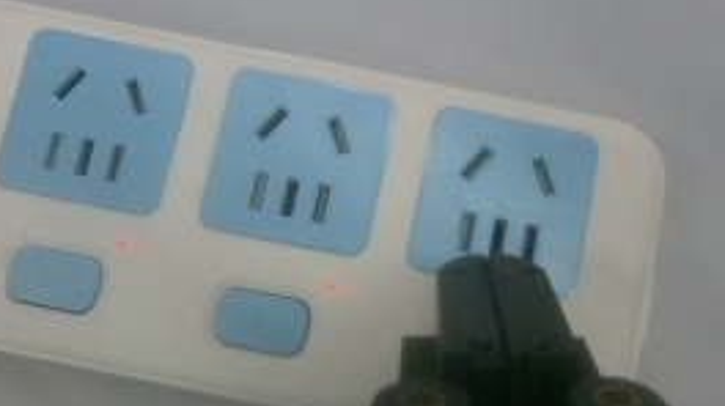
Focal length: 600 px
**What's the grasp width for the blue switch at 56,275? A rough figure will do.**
11 mm

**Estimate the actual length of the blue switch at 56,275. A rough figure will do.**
18 mm

